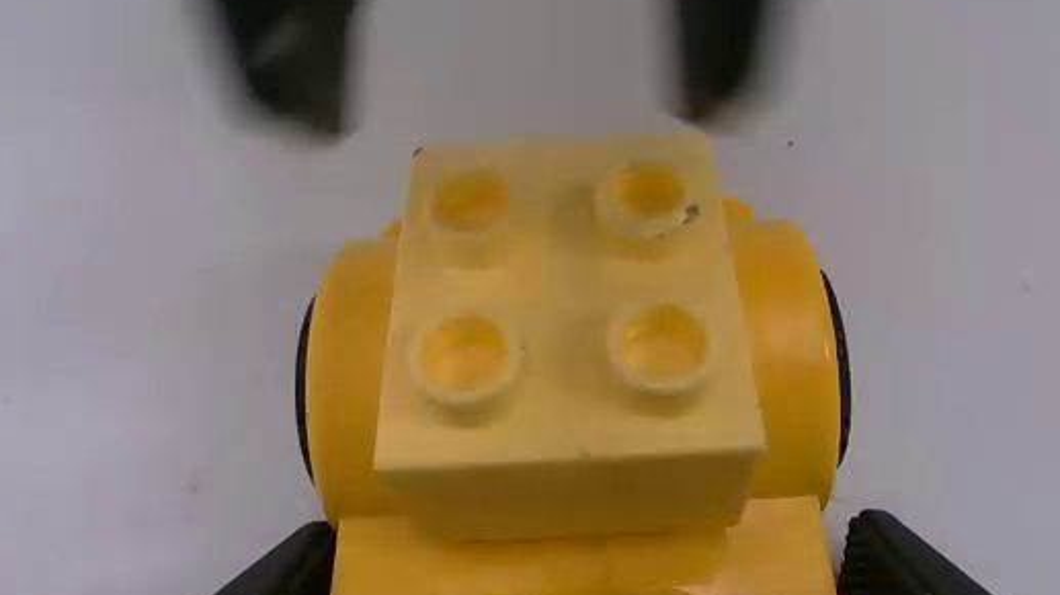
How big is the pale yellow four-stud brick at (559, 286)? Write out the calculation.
True size ≈ 3.8 cm
Endpoints: (552, 141), (573, 536)
Size in the image = √((573 − 552)² + (536 − 141)²) = 396 px
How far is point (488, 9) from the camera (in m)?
0.15
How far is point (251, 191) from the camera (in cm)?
13.1
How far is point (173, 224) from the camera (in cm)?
12.8
